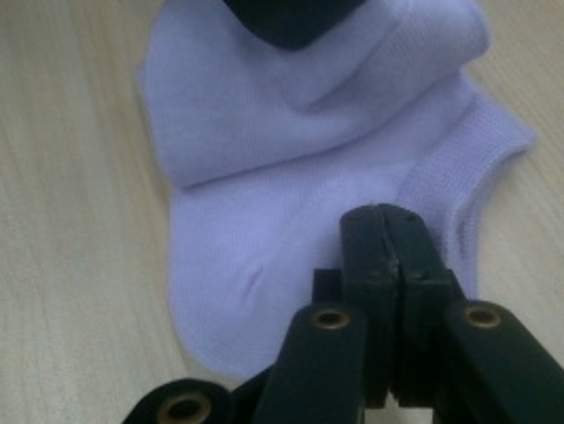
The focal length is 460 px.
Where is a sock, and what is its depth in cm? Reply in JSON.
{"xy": [310, 126], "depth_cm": 10.6}
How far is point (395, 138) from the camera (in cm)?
10.8
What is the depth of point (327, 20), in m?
0.077
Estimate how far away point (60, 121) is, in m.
0.133
